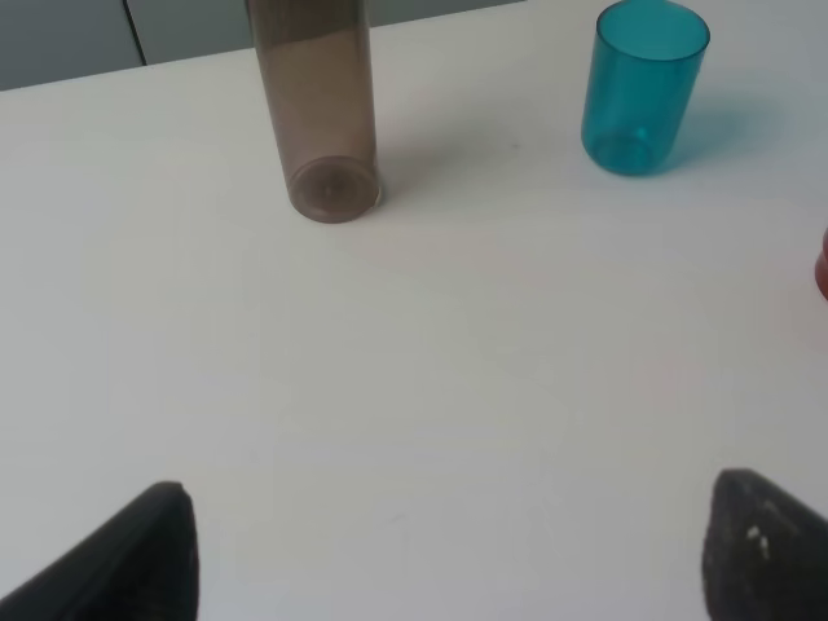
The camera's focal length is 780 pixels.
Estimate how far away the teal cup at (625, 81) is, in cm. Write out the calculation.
Real size ≈ 6.4 cm
Opposite edges: (590, 70), (687, 102)
Size in the image = √((687 - 590)² + (102 - 70)²) = 102 px
Depth = focal length · real size / size in the image = 780 · 6.4 / 102 = 48.9 cm
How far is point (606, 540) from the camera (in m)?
0.379
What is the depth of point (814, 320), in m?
0.467
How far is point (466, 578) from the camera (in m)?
0.366
